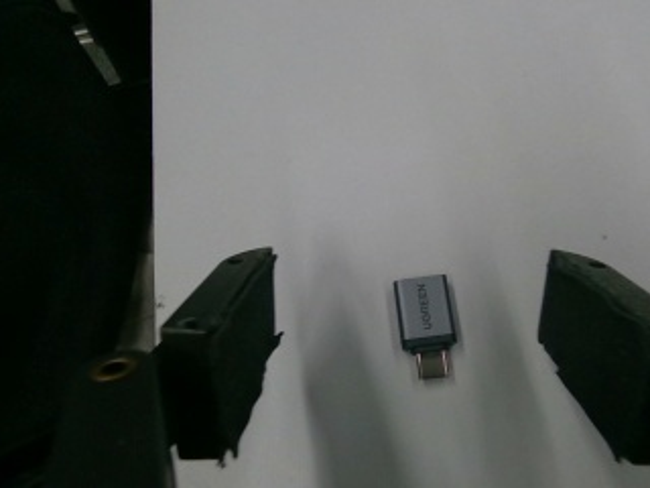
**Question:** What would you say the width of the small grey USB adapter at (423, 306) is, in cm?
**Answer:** 1.4 cm

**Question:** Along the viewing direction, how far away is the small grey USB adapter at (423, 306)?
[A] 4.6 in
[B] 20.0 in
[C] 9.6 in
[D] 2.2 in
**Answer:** [A] 4.6 in

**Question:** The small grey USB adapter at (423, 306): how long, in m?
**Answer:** 0.027 m

